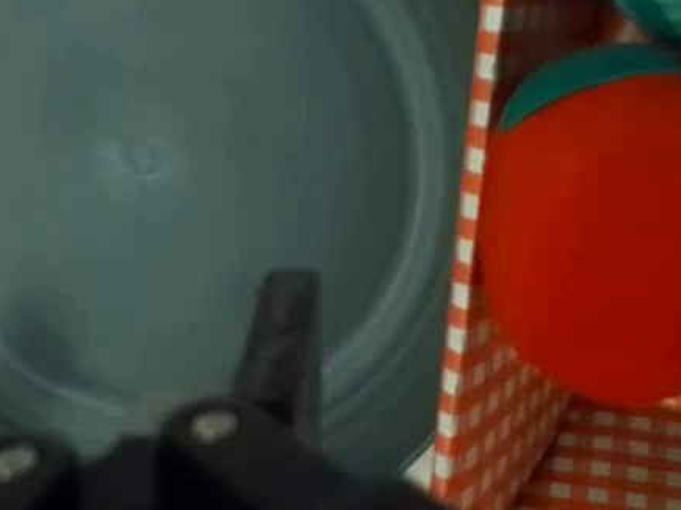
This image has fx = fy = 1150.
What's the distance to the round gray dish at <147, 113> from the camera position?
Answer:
I'd say 37.3 cm.
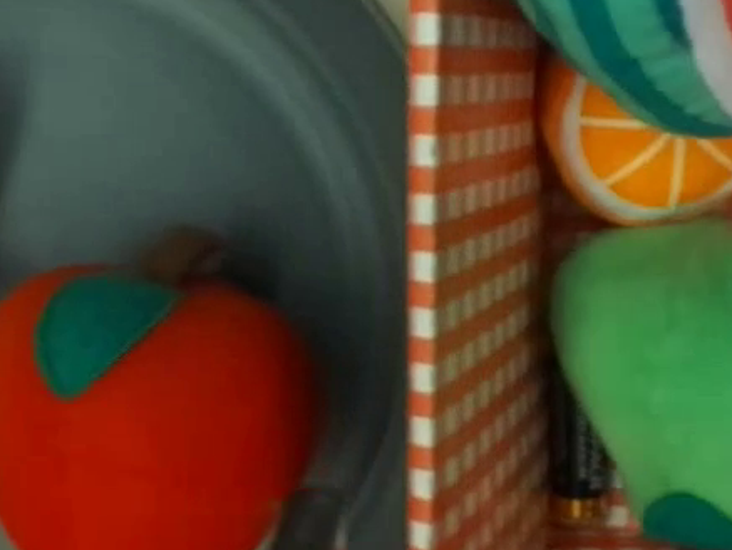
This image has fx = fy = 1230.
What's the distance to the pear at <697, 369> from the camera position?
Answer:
I'd say 26.2 cm.
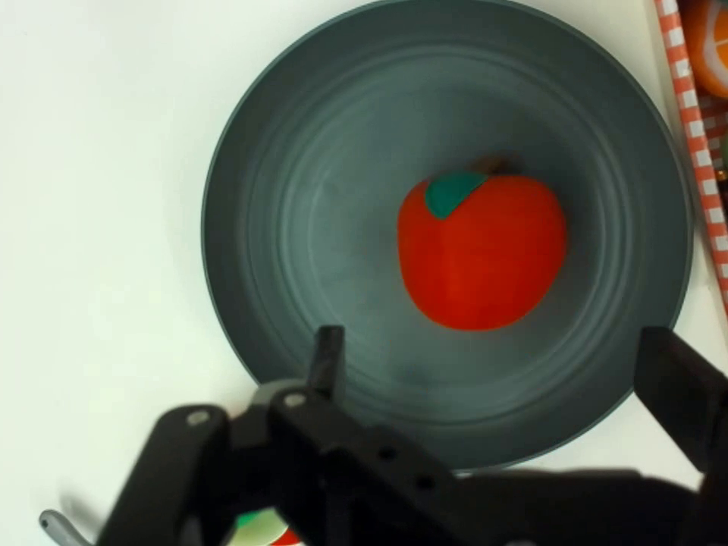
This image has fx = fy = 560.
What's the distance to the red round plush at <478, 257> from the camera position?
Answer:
I'd say 24.3 cm.
